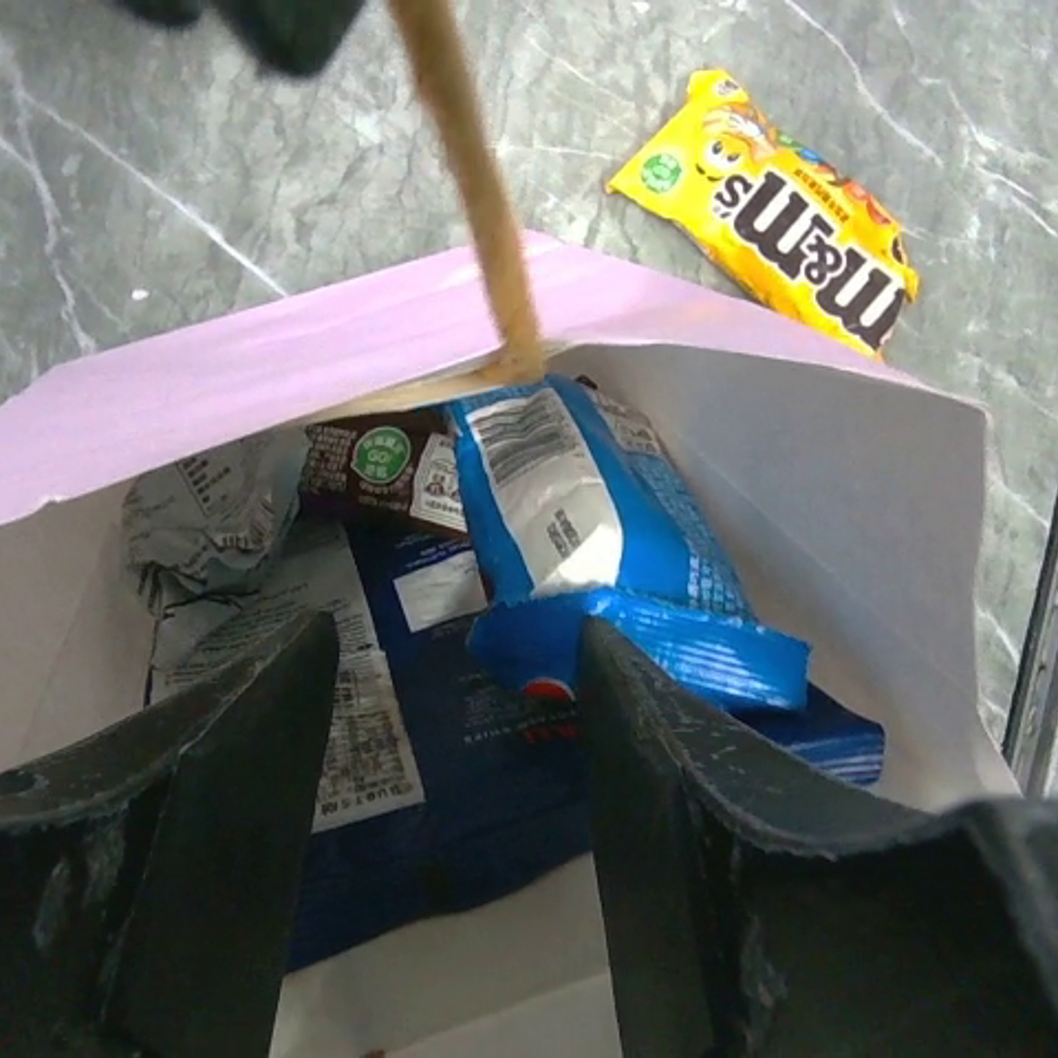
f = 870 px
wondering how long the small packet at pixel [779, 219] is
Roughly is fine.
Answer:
I'd guess 11 centimetres.
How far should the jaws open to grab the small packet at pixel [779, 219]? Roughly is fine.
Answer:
Probably around 5 centimetres.
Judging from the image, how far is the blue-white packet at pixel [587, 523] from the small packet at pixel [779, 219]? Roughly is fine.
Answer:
I'd say 21 centimetres.
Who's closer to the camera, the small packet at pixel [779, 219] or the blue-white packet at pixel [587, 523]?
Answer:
The blue-white packet is closest.
